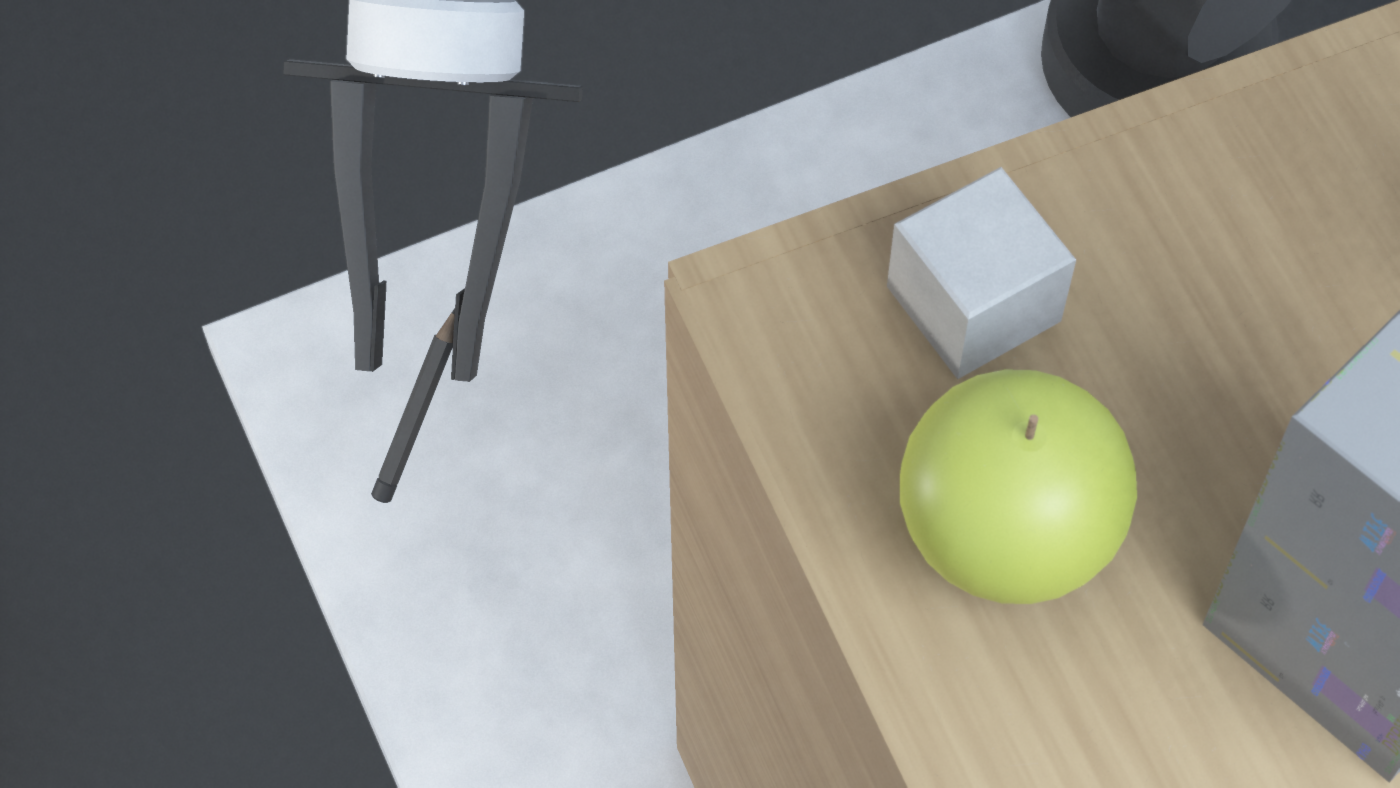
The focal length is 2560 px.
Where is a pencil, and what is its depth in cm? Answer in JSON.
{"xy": [414, 412], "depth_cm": 105.4}
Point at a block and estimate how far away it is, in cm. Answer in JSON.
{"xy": [979, 272], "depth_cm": 73.9}
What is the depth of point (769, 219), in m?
1.27
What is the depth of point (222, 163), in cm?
214.1
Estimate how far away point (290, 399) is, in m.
1.22
